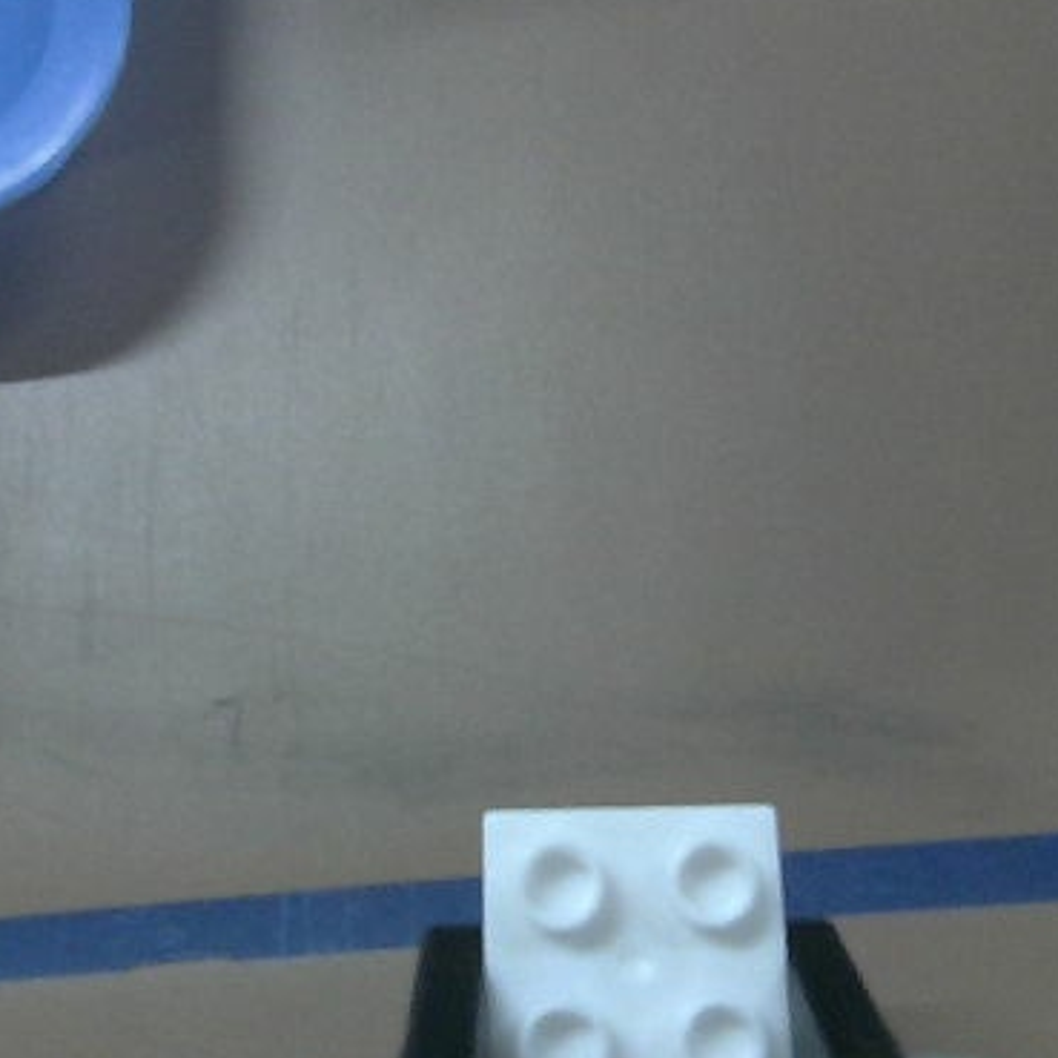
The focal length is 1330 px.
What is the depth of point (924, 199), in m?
0.233
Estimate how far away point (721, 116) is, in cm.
24.3
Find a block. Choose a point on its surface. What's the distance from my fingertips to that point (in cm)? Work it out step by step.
Where the fingertips would meet: pixel (631, 1019), depth: about 16.0 cm
Block: pixel (635, 918), depth: about 13.9 cm
Forward = object depth - fingertip depth = 13.9 - 16.0 = -2.1 cm
Right of the fingertips: about -0.1 cm
Down from the fingertips: about -1.8 cm
Distance = sqrt(forward^2 + right^2 + down^2) = sqrt((-2.1)^2 + (-0.1)^2 + (-1.8)^2) = 2.8 cm
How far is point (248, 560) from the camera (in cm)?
23.1
